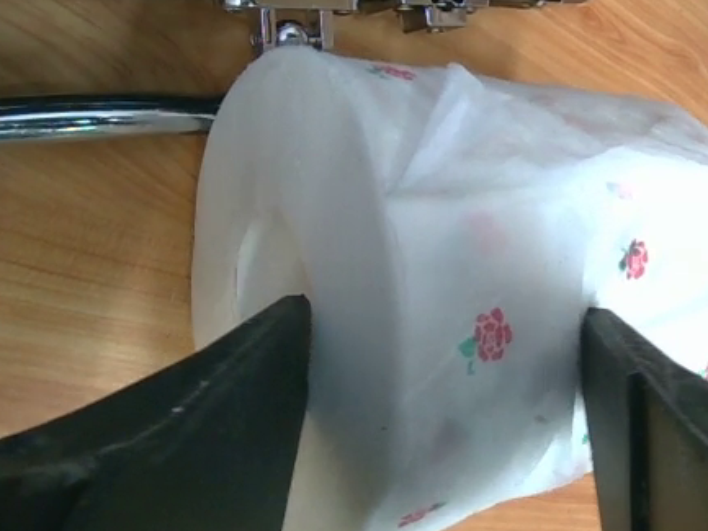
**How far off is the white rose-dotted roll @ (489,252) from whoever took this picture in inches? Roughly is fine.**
5 inches

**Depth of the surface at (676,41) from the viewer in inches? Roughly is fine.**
11 inches

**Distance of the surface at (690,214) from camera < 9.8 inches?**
yes

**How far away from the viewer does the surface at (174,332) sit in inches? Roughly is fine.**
8 inches

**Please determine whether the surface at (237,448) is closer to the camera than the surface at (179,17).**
yes

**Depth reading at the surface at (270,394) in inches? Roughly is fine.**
5 inches

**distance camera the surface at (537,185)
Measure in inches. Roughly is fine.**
5 inches

